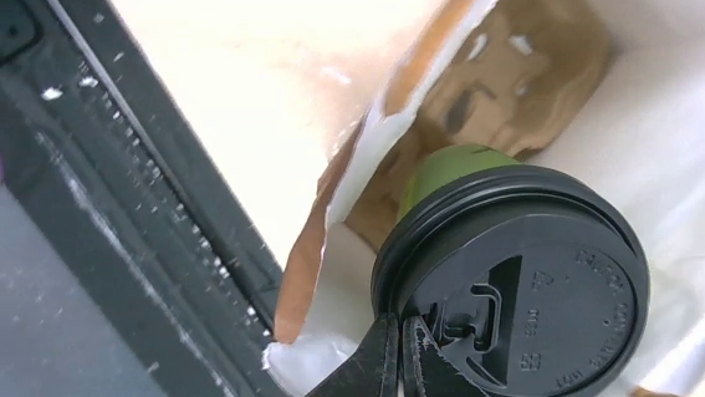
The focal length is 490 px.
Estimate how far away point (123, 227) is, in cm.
39.0
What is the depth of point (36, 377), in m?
0.42
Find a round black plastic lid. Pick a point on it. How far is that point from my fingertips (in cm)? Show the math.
Where the fingertips would meet: pixel (401, 324), depth ≈ 14.9 cm
Round black plastic lid: pixel (522, 270), depth ≈ 13.8 cm
Ahead = object depth - fingertip depth = 13.8 - 14.9 = -1.1 cm
Right of the fingertips ≈ 3.4 cm
Down from the fingertips ≈ -1.6 cm
Straight-line distance = sqrt(ahead^2 + right^2 + down^2) = sqrt((-1.1)^2 + 3.4^2 + (-1.6)^2) = 3.9 cm
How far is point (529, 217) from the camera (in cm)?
13.2
